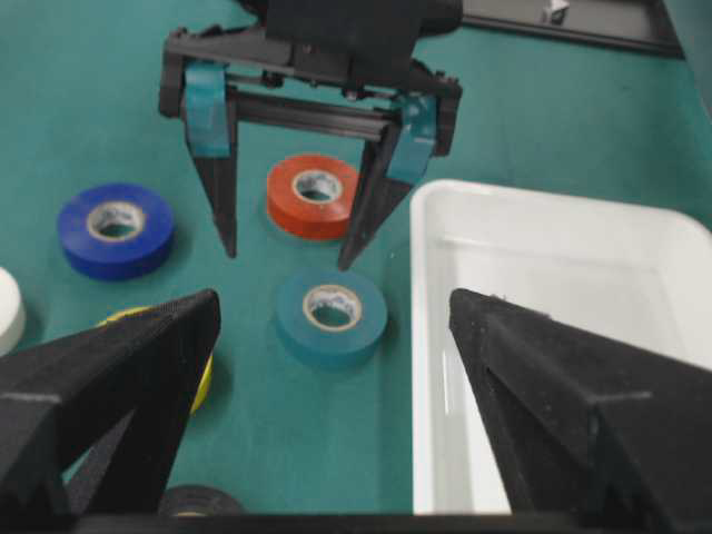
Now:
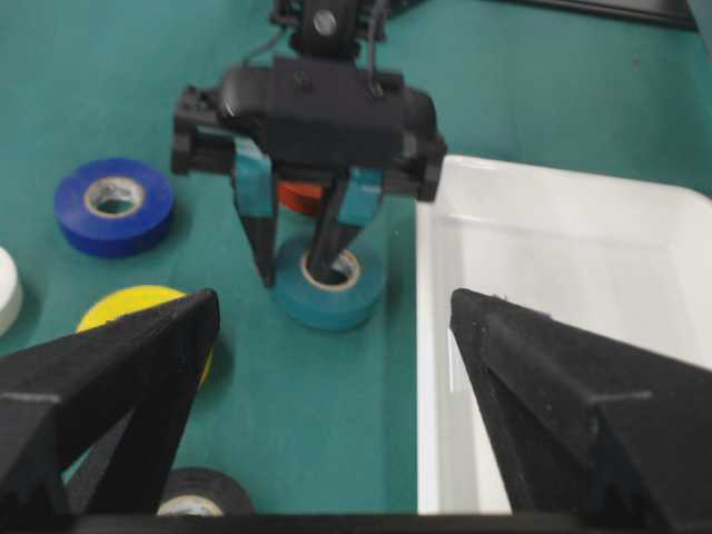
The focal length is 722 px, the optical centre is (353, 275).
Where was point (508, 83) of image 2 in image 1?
[501, 111]
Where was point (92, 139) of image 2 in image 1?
[94, 165]
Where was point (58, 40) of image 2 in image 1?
[61, 69]
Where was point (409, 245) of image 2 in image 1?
[405, 267]
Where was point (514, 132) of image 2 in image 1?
[507, 158]
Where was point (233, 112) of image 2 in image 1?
moved
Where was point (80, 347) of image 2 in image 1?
on the gripper
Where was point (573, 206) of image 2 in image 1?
[565, 229]
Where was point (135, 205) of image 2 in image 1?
[135, 229]
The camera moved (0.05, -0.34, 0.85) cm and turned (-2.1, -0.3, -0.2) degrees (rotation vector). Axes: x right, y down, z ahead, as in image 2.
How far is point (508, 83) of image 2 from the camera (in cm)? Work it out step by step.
Same point in image 1: (501, 111)
Lens distortion: small
Without the rotation = (501, 111) rotated by (2.1, 0.3, 0.2) degrees = (507, 83)
Parallax in x = 507 - 508 = -1 px, too small to triangulate
Depth ≈ 62.3 cm
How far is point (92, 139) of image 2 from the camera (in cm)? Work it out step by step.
Same point in image 1: (94, 165)
Lens distortion: small
Without the rotation = (94, 165) rotated by (2.1, 0.3, 0.2) degrees = (97, 137)
Parallax in x = 97 - 92 = 5 px, too small to triangulate
Depth ≈ 50.1 cm
